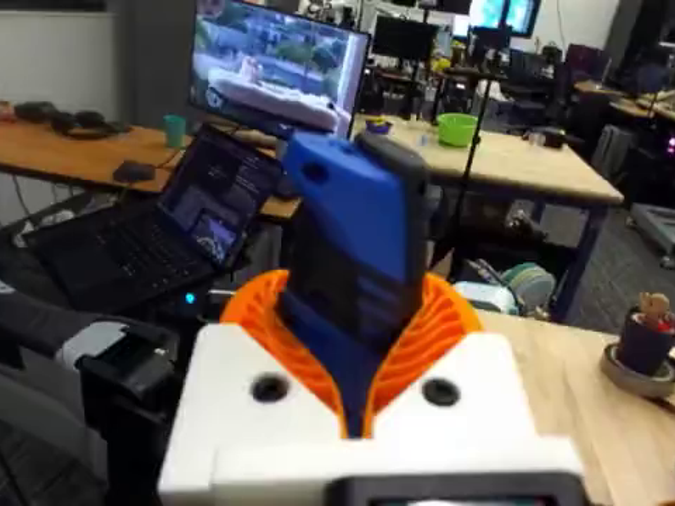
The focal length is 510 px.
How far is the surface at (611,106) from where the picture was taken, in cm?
The camera is 517.4 cm from the surface at (611,106).

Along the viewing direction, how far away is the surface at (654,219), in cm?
376.8 cm.

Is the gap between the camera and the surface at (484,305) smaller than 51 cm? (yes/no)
no

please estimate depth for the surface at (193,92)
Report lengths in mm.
Close to 1696 mm.

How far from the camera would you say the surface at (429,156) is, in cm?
Roughly 226.4 cm from the viewpoint.

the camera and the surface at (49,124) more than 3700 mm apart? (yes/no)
no

